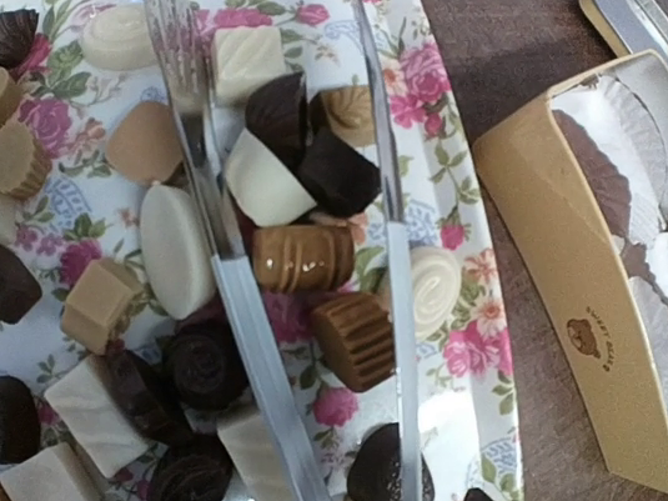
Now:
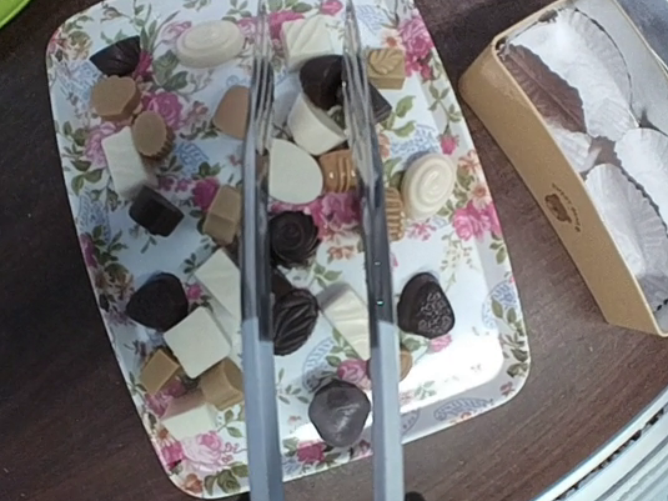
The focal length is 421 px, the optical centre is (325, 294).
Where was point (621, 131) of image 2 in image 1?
[651, 236]
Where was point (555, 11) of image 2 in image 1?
[596, 77]
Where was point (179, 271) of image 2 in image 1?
[30, 378]
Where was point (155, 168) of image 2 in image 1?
[16, 211]
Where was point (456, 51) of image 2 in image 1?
[472, 105]
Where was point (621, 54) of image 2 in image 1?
[661, 141]
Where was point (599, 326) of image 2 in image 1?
[599, 477]
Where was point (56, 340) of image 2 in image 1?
out of view
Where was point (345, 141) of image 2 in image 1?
[303, 213]
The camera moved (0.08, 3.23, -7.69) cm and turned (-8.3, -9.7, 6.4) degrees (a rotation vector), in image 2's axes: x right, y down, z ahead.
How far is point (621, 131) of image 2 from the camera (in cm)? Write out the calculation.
Match in image 1: (651, 236)
Lens distortion: too large to triangulate
Estimated depth ~ 21.3 cm
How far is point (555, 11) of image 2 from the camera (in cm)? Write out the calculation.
Match in image 1: (596, 77)
Lens distortion: too large to triangulate
Estimated depth ~ 19.6 cm
